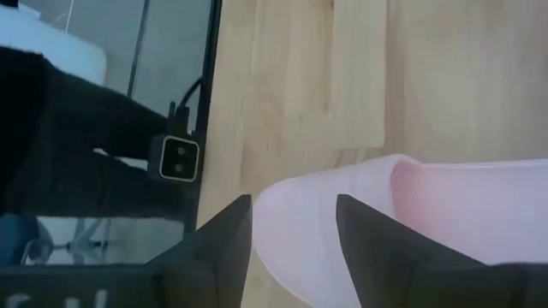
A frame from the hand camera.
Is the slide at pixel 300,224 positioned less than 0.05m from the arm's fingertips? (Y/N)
N.
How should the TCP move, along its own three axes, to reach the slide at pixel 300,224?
0.009m right, 0.057m down and 0.069m forward.
